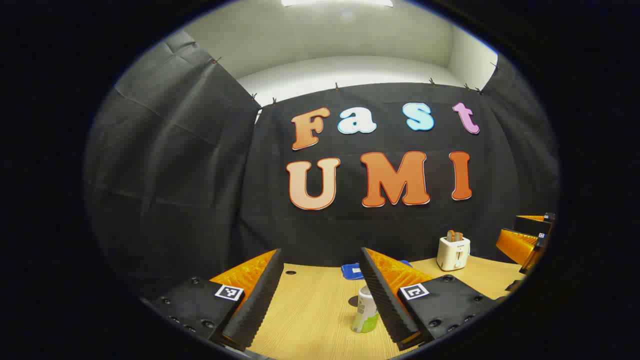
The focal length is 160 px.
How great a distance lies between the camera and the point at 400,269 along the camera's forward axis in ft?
0.31

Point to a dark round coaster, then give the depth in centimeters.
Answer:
(354, 301), 39.5 centimeters

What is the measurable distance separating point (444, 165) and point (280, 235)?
3.444 ft

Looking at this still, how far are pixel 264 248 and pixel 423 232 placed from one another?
90.3 cm

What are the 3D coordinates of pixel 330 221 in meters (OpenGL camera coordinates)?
(0.054, -0.230, -0.804)

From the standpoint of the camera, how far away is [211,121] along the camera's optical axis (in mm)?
754

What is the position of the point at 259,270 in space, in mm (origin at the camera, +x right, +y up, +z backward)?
(-47, -79, -101)

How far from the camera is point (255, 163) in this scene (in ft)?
3.37

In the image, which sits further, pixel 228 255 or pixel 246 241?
pixel 246 241

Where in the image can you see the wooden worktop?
(309,309)

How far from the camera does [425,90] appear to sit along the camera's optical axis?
919 mm

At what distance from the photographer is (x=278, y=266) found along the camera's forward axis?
126 mm

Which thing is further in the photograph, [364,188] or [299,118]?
[299,118]

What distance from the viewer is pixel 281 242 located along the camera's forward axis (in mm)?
837

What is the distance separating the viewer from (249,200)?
0.91 metres

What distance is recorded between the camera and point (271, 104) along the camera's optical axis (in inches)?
53.20

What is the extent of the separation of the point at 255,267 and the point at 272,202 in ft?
2.77

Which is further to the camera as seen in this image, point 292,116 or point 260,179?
point 292,116

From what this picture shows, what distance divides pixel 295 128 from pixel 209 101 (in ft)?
2.21
